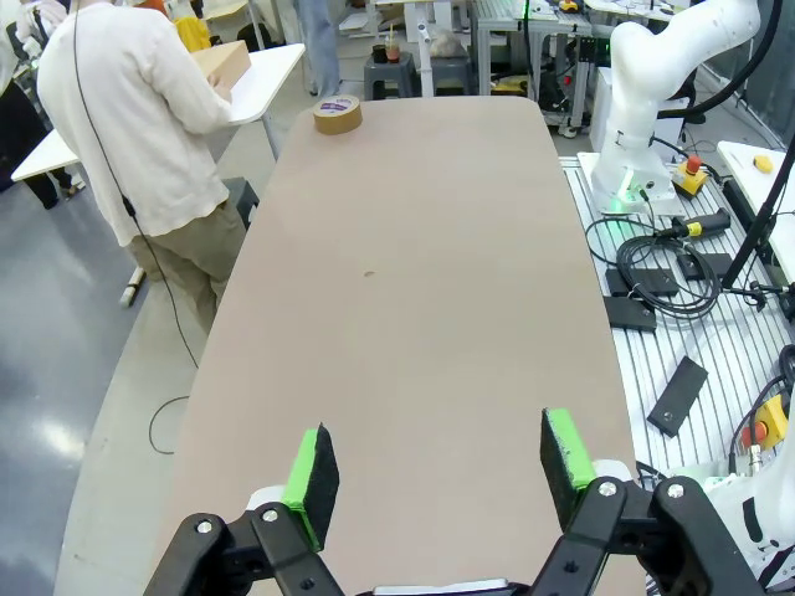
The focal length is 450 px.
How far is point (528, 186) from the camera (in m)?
0.795
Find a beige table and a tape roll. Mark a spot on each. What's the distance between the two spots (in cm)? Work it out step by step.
Beige table: pixel (410, 286), depth ≈ 67.9 cm
Tape roll: pixel (337, 114), depth ≈ 94.8 cm
Offset in the image plane ≈ 42.5 cm
Depth offset = 94.8 - 67.9 = 26.9 cm
Straight-line distance = √(offset in the image plane² + depth offset²) = √(42.5² + 26.9²) = 50.3 cm
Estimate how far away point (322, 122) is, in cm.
96.0
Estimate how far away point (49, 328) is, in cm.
190.6
